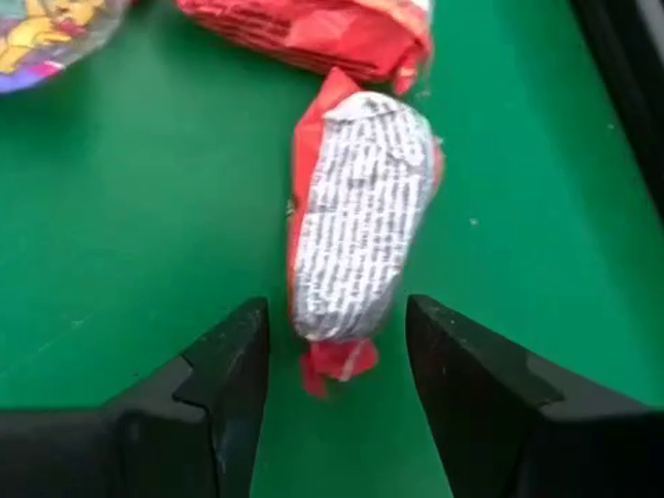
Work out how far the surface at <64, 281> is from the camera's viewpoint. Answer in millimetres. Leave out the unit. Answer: 102
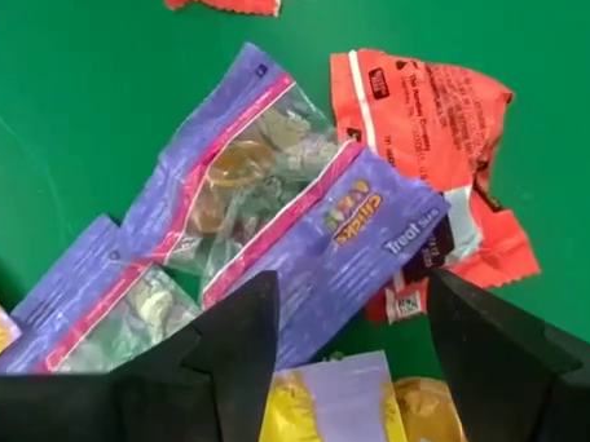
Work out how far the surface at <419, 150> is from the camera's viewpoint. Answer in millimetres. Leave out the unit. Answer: 114
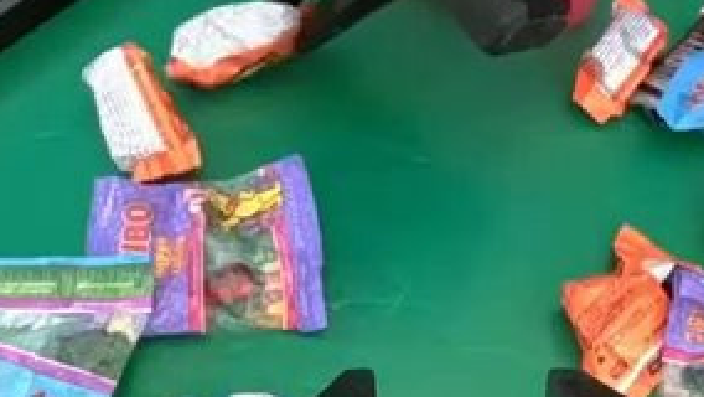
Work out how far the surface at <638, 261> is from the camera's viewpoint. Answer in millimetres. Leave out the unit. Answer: 330
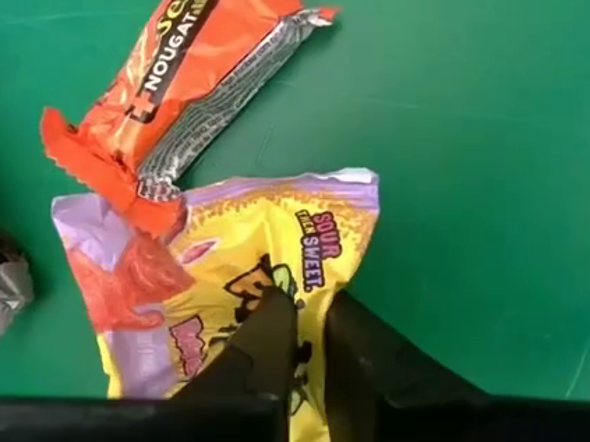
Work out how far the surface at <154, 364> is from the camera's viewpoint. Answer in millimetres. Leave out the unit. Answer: 100
